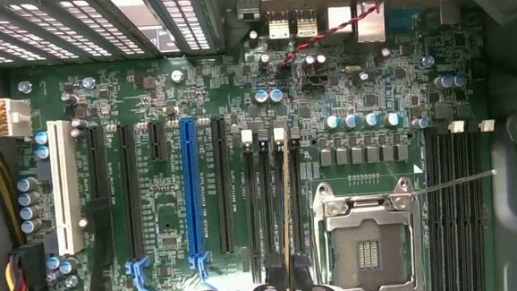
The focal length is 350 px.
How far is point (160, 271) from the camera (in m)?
0.241
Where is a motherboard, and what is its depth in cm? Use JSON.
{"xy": [156, 166], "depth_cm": 23.9}
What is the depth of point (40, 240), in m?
0.237
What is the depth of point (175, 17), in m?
0.167
